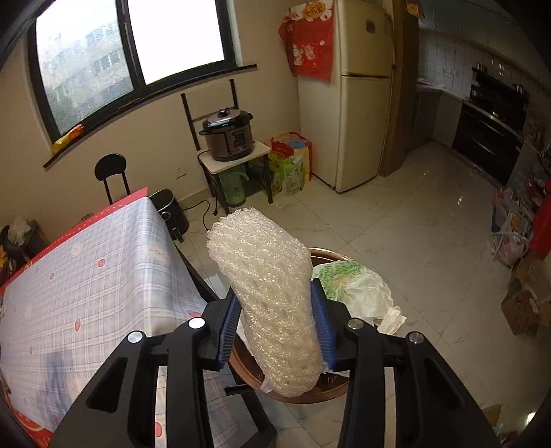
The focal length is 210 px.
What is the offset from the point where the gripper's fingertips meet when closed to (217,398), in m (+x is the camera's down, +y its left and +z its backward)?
(0.210, 0.084, -0.100)

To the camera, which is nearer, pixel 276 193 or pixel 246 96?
pixel 246 96

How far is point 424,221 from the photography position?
1.252 meters

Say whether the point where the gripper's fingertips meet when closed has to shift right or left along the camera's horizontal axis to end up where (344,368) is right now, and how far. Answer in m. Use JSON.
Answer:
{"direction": "right", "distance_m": 0.025}

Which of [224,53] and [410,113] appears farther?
[410,113]

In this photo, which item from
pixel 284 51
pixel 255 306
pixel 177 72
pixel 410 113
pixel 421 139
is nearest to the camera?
pixel 255 306

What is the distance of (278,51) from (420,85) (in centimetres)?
149.6

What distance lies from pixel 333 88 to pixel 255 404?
162.3 centimetres

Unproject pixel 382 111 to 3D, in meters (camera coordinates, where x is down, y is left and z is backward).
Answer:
(-0.802, -0.737, -1.151)

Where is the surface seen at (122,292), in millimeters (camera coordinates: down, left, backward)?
(114, 272, -298)

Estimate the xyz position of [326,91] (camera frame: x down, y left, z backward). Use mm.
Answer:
(-828, -311, -1052)

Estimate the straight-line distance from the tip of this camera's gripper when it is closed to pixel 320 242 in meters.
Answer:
1.137

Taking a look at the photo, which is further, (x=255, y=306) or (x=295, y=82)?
(x=295, y=82)

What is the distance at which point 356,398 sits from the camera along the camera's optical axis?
4.2 cm

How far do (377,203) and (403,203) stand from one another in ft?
0.737

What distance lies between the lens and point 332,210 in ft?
4.590

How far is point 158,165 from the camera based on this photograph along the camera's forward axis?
124.8cm

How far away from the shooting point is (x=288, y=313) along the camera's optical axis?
0.104 meters

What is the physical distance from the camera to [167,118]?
1.078m

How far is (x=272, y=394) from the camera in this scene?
0.213 m

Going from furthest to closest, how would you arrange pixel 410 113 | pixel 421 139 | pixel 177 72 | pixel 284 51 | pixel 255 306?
1. pixel 421 139
2. pixel 410 113
3. pixel 284 51
4. pixel 177 72
5. pixel 255 306

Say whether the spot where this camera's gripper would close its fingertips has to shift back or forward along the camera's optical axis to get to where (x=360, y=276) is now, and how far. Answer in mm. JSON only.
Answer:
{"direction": "forward", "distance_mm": 153}

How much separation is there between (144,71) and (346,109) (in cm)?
128.2

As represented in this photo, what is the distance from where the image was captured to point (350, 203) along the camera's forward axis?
1431mm

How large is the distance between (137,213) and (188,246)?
0.916 metres

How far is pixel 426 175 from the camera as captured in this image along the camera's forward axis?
5.262 feet

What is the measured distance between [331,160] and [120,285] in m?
1.384
